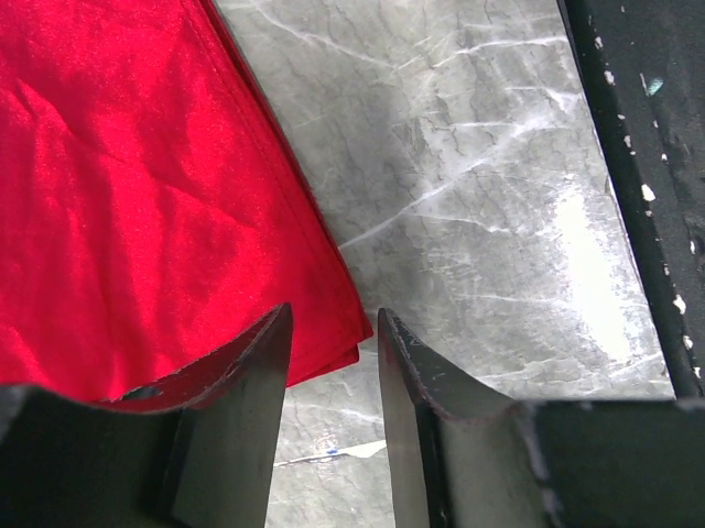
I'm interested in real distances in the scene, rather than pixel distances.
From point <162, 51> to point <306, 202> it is 8 cm.
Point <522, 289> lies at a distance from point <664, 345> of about 5 cm.
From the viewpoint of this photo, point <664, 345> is 14 cm away.
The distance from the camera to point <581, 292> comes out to 15 cm.
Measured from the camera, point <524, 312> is 15 cm away.
